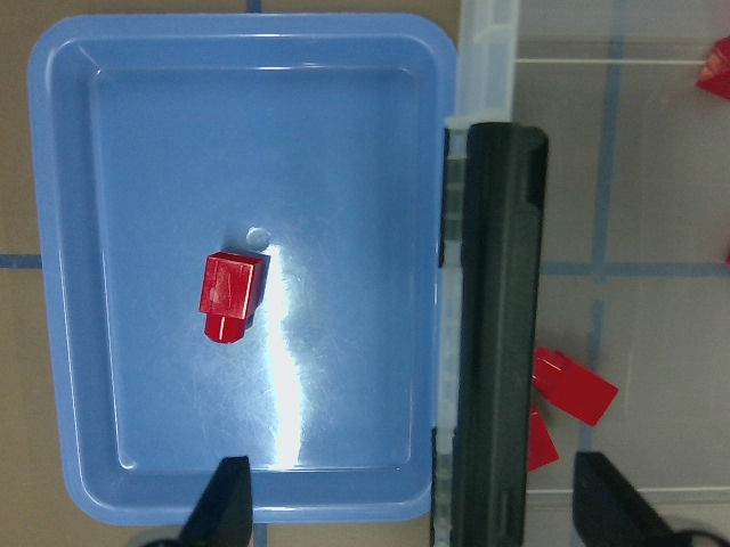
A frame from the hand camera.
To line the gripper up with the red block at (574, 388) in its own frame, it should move 12 centimetres to the right and 4 centimetres down.
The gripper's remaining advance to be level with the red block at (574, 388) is 19 centimetres.
